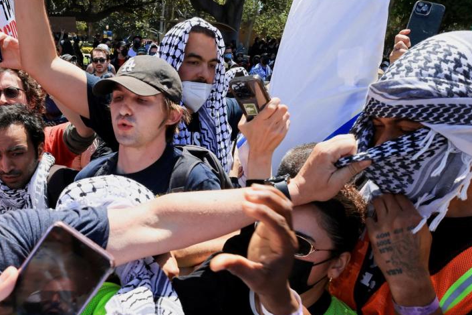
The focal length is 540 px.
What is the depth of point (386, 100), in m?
0.77
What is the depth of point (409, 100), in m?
0.75
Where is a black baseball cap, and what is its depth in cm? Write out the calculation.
Location: (144, 78)
Endpoints: (95, 83), (180, 79)
Apparent size = sqrt((180 - 95)^2 + (83 - 79)^2) = 85 px
Physical size ≈ 16.8 cm
Distance from the camera = focal length * physical size / apparent size = 540 * 16.8 / 85 = 106.7 cm
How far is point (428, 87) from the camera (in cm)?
72.5
